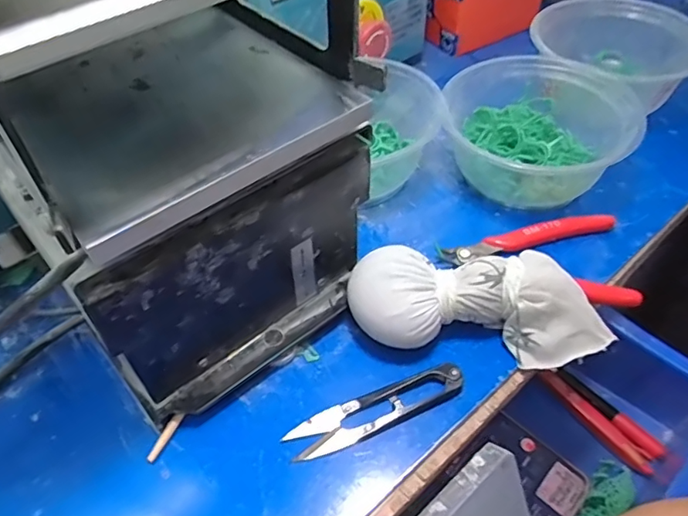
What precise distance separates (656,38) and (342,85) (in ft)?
1.199

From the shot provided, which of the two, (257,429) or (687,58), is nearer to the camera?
(257,429)

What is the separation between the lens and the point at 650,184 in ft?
1.386

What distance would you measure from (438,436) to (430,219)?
0.557 ft

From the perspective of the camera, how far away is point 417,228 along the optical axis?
39.8 cm

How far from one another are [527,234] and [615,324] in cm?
10.9

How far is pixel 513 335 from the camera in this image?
1.040 ft

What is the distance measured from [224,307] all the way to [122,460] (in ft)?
0.331

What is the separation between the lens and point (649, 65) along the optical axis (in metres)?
0.488

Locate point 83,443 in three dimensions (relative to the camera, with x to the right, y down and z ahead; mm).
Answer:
(-144, 102, 293)

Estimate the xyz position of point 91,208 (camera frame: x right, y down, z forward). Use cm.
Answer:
(-9.3, -1.8, 20.0)

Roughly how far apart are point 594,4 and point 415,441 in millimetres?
426

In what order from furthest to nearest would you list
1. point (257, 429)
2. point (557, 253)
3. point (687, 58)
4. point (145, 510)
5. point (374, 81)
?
point (687, 58)
point (557, 253)
point (257, 429)
point (145, 510)
point (374, 81)

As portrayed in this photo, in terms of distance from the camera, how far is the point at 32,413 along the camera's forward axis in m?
0.306

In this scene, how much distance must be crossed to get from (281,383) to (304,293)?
56mm

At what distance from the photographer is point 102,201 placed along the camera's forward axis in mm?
203

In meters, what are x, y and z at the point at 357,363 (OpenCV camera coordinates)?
(0.008, 0.063, 0.321)

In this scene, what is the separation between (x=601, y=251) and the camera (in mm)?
374

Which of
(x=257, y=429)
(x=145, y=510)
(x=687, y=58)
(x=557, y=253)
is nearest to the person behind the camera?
(x=145, y=510)

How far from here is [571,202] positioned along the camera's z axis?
1.320ft

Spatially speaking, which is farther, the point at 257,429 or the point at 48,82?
the point at 257,429

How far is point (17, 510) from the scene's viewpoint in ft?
0.884
